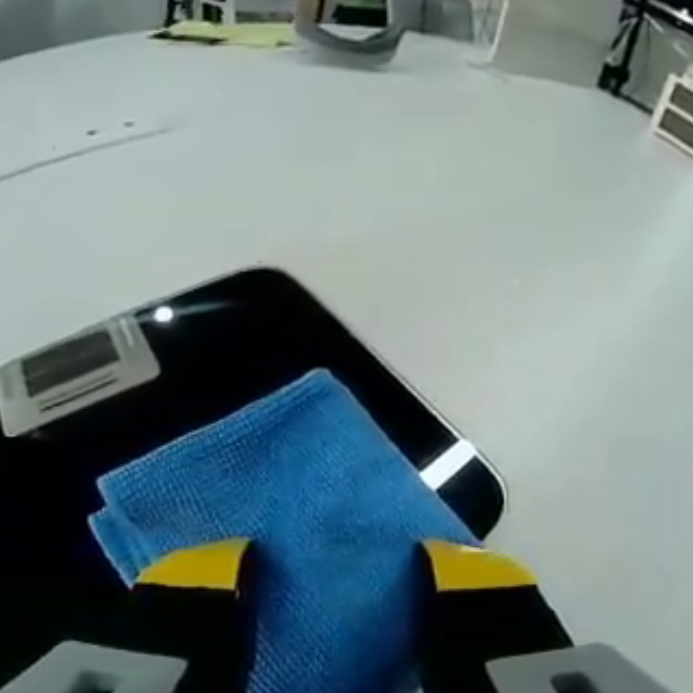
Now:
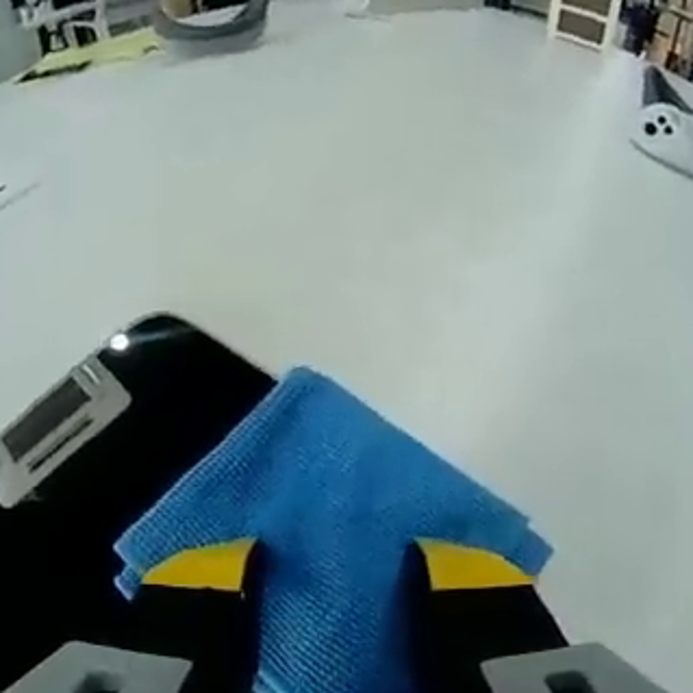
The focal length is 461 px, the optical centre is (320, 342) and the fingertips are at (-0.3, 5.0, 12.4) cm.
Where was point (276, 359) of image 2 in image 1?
[365, 338]
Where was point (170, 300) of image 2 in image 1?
[273, 261]
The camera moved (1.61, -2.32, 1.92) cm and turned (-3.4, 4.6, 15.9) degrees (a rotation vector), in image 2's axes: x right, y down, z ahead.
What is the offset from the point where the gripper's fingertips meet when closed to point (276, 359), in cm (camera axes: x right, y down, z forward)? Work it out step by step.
Same point in image 1: (365, 338)
Lens distortion: small
With the camera's turn undone = (365, 338) rotated by (3.4, -4.6, -15.9) degrees = (322, 304)
Shift in y = 304 - 359 = -55 px
Pixels from centre = 304 - 342 = -38 px
Depth = (focal length * move down - pixels from centre * move ahead) / shift = (461 * (-2.32) - (-38) * 1.92) / (-55) = (-1069.52 - (-72.96)) / (-55) = -996.56 / (-55) = 18.1 cm
Right of the camera = (x - centre x) * depth / focal length = (276 - 320) * 18.1 / 461 = -1.7 cm
Down from the camera = (y - centre y) * depth / focal length = (359 - 342) * 18.1 / 461 = 0.7 cm
Offset = (right, down, depth) - fingertips = (-1.7, 0.7, 18.1) - (-0.3, 5.0, 12.4) = (-1.4, -4.3, 5.7) cm
Would the fingertips close on that exact spot? no
